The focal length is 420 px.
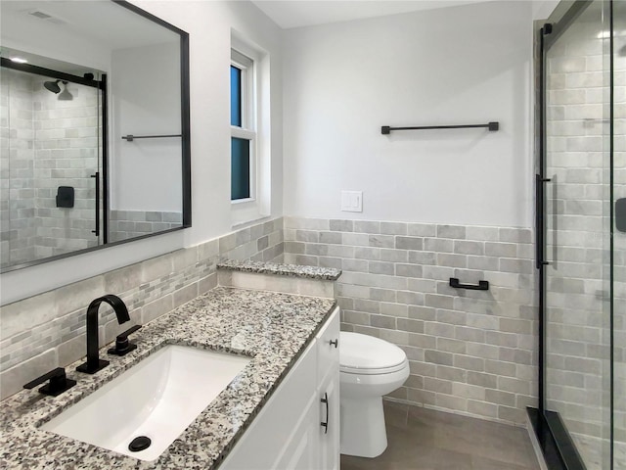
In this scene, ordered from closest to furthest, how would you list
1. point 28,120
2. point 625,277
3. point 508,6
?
point 28,120 → point 625,277 → point 508,6

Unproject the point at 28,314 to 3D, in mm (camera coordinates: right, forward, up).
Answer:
(-733, 1090, -206)

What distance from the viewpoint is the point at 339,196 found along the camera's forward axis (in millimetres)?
2682

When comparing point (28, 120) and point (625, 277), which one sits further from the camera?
point (625, 277)

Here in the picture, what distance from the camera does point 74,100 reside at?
121cm

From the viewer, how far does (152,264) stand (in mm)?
1541

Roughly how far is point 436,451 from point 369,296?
3.02 ft

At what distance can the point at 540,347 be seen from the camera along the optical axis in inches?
92.1

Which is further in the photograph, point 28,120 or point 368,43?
point 368,43

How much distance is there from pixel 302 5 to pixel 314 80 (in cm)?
45

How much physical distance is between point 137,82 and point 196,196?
522 mm

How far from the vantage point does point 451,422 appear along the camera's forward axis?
96.6 inches

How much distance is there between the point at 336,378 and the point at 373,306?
36.7 inches

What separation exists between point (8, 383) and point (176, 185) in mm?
882

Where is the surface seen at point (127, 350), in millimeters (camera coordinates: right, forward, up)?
(-554, 1262, -343)

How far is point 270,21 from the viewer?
2.54 metres

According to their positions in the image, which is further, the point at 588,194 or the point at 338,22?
the point at 338,22

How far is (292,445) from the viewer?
4.09 feet

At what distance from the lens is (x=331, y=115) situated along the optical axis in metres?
2.66

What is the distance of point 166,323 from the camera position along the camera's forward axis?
4.93ft

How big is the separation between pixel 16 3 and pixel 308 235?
6.38 ft

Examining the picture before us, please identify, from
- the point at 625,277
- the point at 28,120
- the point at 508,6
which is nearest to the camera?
the point at 28,120

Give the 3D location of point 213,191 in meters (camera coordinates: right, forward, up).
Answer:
(-0.46, 1.96, 0.20)
